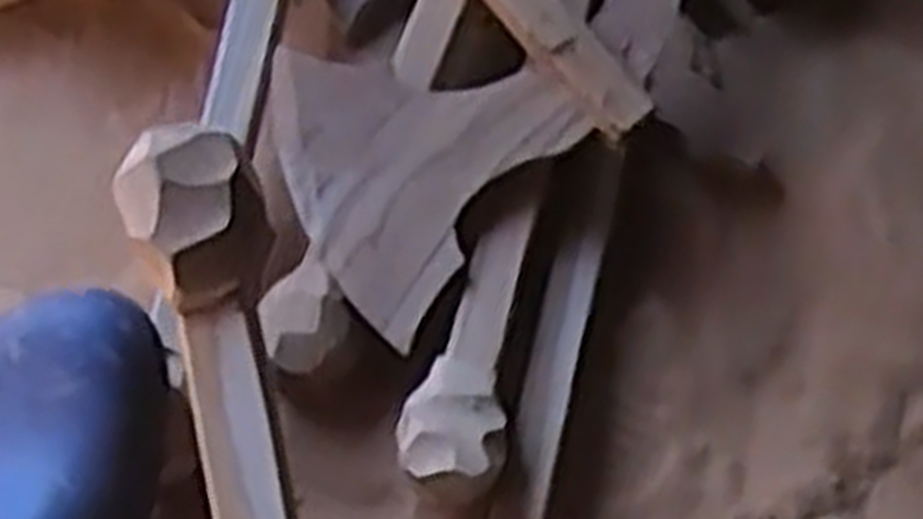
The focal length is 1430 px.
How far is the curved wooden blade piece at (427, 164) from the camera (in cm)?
70.2
